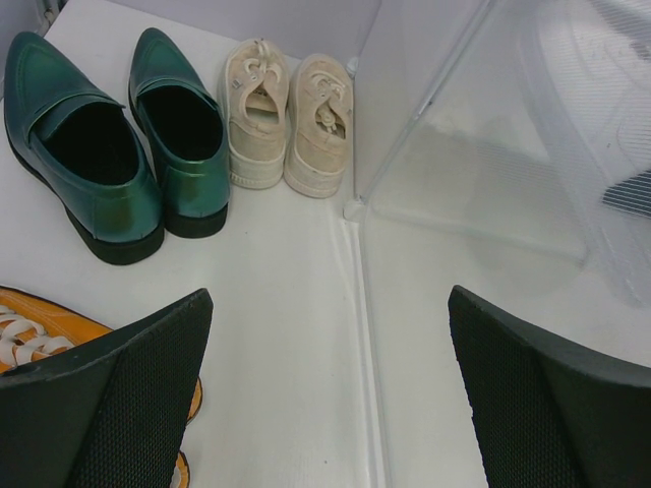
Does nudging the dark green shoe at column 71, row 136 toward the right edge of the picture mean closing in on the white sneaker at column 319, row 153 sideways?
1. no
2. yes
2.
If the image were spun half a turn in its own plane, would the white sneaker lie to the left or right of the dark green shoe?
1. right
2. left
2.
